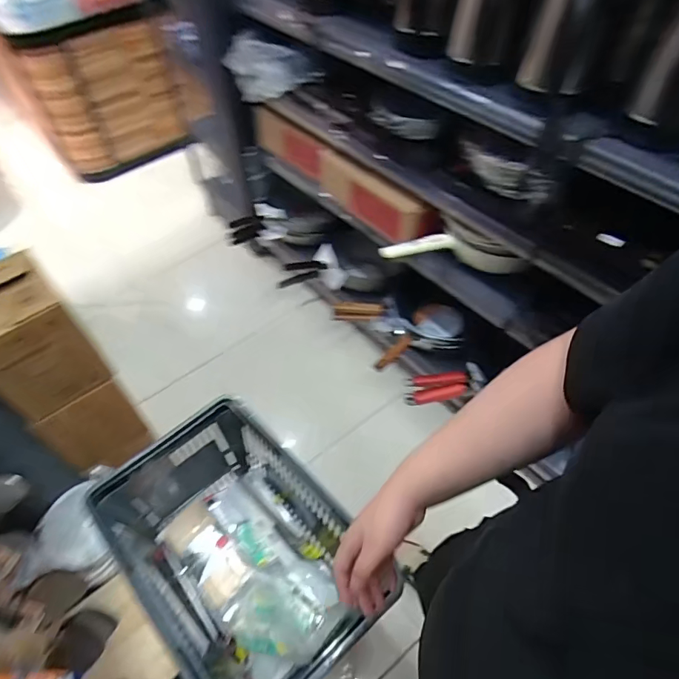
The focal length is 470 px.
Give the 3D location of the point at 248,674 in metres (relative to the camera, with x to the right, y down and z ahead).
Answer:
(-0.155, 0.574, 0.752)

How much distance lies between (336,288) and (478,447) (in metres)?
1.390

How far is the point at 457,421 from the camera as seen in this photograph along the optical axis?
0.502m

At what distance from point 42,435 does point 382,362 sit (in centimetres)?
93.9

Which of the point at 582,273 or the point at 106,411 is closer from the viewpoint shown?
the point at 582,273

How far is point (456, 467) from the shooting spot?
496 millimetres

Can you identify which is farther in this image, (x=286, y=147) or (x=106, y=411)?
(x=286, y=147)

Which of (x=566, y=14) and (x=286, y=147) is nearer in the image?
(x=566, y=14)

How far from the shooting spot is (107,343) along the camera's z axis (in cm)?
209.9

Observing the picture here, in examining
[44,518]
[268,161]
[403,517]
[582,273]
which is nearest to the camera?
[403,517]

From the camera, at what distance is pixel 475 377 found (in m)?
1.436

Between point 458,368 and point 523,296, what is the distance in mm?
466

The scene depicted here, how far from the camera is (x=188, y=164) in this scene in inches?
89.70

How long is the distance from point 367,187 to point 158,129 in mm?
1693

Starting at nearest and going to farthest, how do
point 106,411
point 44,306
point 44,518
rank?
1. point 44,306
2. point 44,518
3. point 106,411

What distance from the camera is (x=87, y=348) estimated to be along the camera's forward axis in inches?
40.84

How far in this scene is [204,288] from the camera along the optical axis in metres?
2.106

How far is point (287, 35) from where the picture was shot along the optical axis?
1.368 metres

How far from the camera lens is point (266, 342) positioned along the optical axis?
79.94 inches

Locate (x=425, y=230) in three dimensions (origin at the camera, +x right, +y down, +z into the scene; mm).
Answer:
(246, -307, 1379)

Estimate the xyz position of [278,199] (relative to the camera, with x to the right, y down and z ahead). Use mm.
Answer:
(-251, -569, 1962)

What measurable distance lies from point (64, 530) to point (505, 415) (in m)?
1.160

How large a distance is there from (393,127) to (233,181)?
1.099 metres
